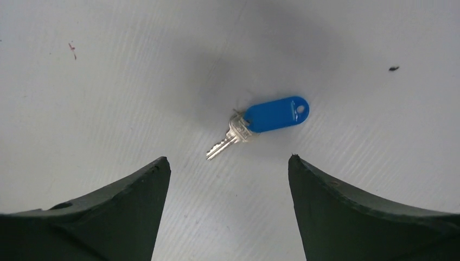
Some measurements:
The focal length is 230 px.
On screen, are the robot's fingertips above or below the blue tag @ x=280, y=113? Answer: below
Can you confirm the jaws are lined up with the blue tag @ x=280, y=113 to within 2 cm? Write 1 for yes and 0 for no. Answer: 0
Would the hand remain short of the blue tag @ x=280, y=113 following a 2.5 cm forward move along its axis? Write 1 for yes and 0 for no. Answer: 1
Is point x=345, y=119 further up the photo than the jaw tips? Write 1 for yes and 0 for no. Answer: 1
